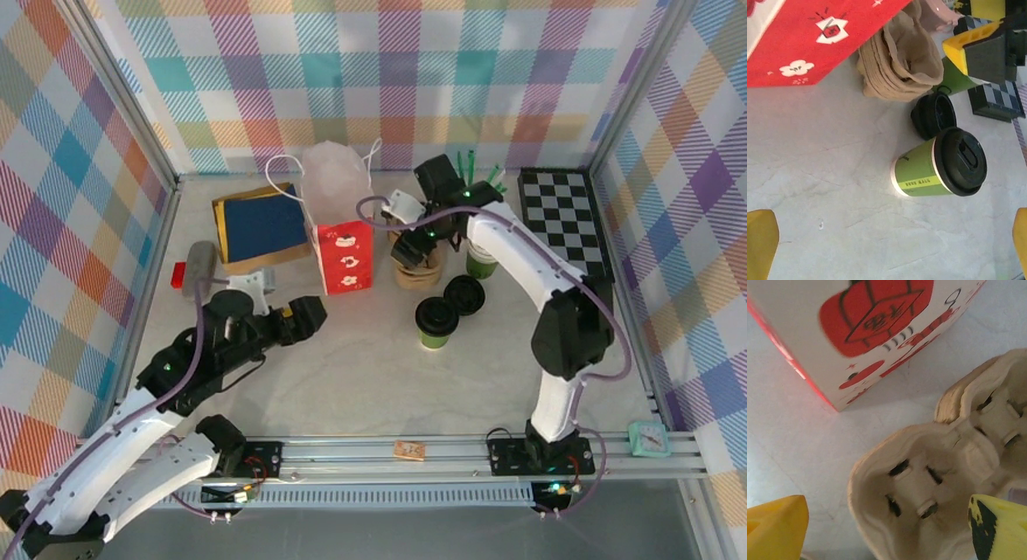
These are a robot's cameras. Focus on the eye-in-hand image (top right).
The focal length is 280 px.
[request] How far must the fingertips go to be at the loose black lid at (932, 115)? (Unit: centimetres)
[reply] 35.5 cm
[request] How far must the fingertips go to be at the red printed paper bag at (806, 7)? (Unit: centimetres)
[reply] 18.1 cm
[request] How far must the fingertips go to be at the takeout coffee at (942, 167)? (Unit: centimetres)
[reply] 23.7 cm
